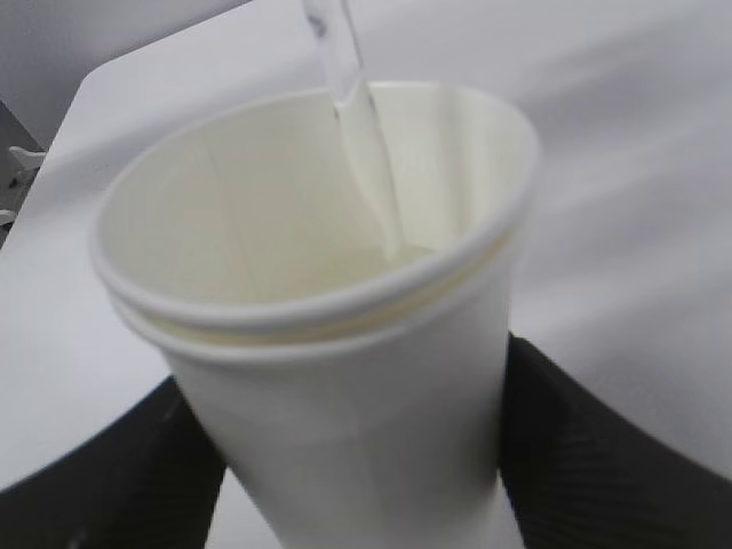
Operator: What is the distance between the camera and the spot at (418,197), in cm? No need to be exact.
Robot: about 12 centimeters
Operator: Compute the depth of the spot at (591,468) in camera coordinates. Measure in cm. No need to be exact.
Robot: about 7 centimeters
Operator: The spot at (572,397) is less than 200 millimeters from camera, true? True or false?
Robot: true
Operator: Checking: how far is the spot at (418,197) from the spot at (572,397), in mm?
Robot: about 53 millimeters
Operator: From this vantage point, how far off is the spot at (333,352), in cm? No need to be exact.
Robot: about 7 centimeters
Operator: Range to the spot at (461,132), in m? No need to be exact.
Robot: about 0.11 meters
